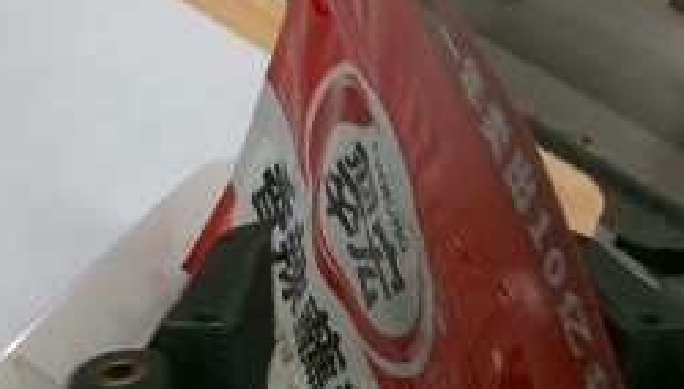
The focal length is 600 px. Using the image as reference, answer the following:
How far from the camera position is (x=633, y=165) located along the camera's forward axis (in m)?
1.423

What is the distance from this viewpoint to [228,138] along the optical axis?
365 mm

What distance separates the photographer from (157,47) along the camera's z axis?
1.319ft

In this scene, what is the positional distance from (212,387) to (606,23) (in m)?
1.990

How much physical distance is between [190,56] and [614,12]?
179.6 cm

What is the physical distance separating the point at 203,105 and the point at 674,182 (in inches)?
53.78

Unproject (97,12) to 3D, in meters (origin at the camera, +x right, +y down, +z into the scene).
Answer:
(-0.166, -0.123, 0.411)

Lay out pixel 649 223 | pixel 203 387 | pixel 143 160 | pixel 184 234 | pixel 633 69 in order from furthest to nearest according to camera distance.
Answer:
pixel 633 69 → pixel 649 223 → pixel 143 160 → pixel 184 234 → pixel 203 387

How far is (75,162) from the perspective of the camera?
0.330 meters

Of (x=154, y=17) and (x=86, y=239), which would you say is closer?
(x=86, y=239)

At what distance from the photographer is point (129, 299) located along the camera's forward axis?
26.2cm

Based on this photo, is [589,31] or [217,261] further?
[589,31]

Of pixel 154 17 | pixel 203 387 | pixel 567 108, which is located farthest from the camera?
pixel 567 108

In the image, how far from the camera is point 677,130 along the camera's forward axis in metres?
1.555

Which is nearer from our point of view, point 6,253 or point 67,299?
point 67,299

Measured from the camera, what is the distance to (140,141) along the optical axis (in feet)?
1.147

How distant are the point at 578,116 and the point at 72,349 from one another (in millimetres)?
1462

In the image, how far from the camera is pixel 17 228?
0.974 ft

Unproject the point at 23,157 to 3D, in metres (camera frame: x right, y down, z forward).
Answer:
(-0.173, -0.020, 0.324)

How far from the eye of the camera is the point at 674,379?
69 mm

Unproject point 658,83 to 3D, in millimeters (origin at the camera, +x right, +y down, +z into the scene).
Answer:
(885, -309, 1669)

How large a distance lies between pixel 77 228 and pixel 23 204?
0.104 ft

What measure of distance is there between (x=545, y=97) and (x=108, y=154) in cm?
135.9
